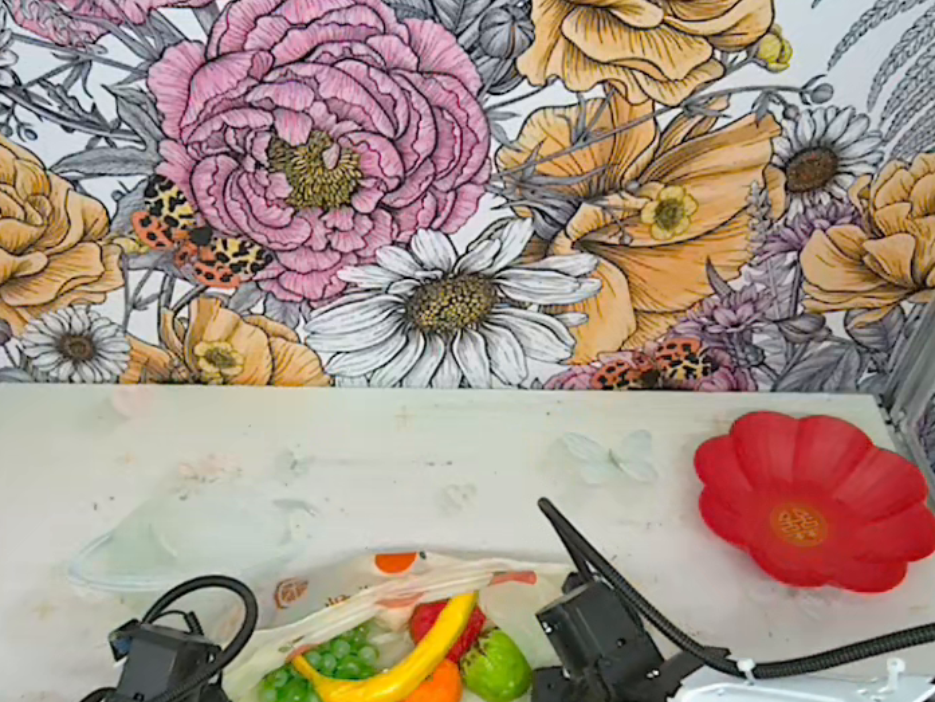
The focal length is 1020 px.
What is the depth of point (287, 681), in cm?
95.0
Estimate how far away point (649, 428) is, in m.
1.200
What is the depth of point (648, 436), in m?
1.204
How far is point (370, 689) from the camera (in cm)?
90.7
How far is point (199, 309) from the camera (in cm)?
117.4
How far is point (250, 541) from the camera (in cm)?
112.7
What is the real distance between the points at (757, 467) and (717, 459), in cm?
5.1
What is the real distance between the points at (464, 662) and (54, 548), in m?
0.465
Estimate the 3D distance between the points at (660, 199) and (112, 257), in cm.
59.5
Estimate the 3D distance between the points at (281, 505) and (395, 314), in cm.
26.0
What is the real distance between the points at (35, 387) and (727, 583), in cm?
84.4
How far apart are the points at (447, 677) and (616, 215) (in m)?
0.521
